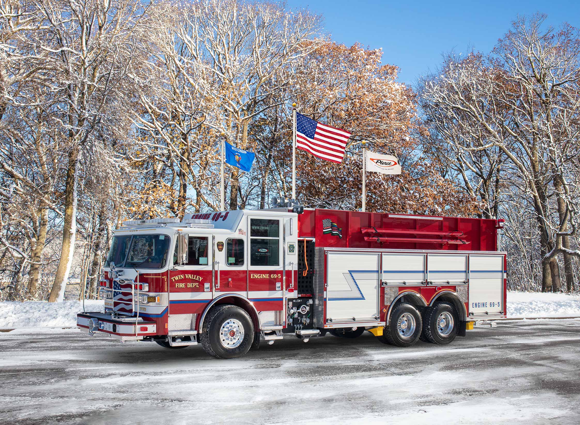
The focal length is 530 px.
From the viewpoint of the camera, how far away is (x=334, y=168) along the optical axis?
28625mm

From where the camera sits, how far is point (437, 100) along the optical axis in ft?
109

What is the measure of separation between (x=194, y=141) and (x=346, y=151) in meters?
8.36

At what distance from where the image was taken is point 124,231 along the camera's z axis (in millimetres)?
10789

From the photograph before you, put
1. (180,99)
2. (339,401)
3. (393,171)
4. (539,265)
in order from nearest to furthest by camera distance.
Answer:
1. (339,401)
2. (393,171)
3. (180,99)
4. (539,265)

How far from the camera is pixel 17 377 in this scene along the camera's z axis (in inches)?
337

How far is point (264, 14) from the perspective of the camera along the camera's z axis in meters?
29.4

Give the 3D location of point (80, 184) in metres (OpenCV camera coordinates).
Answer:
(-8.66, -1.17, 21.95)

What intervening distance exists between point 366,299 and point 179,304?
4224 millimetres

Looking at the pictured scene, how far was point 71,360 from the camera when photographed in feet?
33.2

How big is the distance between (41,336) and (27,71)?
12240 mm

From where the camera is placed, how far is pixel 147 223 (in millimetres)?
10445

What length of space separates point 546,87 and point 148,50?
22324mm

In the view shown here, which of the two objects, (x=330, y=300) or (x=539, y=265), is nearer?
(x=330, y=300)

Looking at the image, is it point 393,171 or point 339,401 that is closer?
point 339,401

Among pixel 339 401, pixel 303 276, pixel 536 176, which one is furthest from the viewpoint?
pixel 536 176

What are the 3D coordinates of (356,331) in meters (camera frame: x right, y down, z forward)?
(1.69, 3.03, 13.59)

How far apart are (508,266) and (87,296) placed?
3451 cm

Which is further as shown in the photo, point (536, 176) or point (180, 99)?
point (536, 176)

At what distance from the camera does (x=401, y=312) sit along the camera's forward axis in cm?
1225

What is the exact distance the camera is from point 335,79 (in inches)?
1147

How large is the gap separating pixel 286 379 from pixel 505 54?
95.5ft

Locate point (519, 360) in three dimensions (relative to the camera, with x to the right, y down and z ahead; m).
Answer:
(4.70, 3.04, 10.90)
